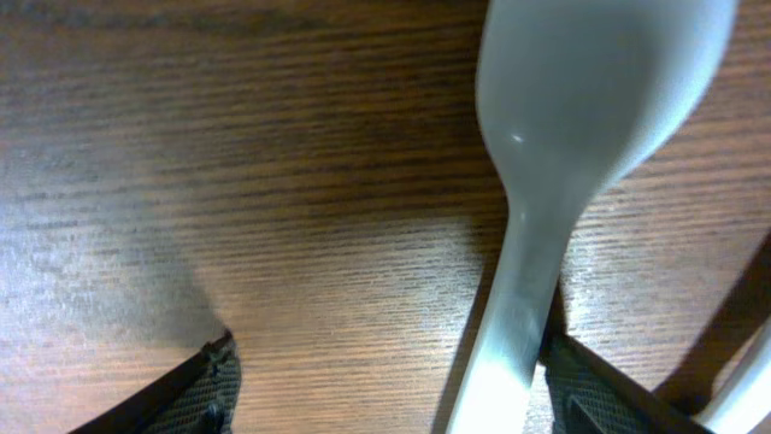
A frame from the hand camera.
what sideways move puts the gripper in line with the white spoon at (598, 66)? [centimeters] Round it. 3 cm right, approximately.
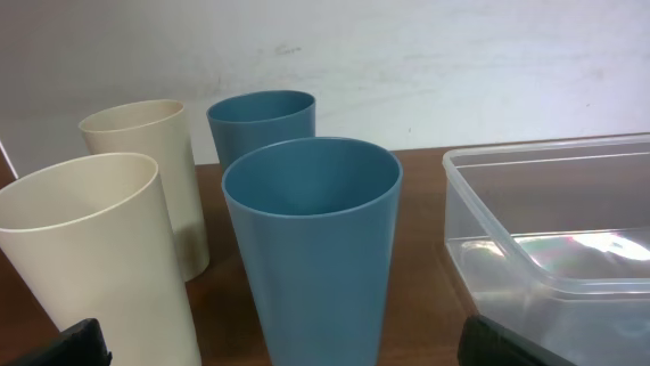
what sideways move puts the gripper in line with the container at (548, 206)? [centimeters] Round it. 26 cm right, approximately.
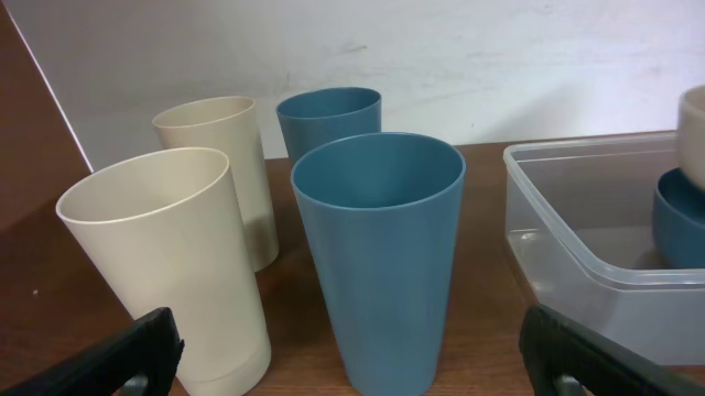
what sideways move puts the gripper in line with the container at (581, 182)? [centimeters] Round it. 23 cm right, approximately.
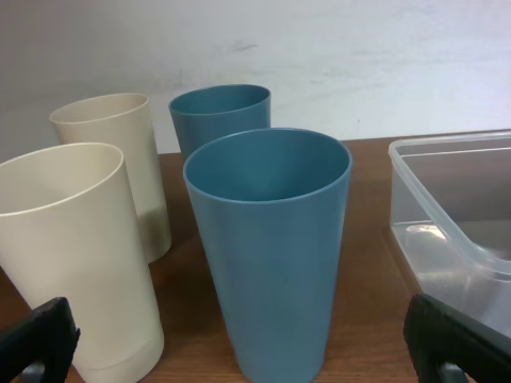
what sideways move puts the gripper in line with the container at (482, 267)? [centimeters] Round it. 15 cm right, approximately.
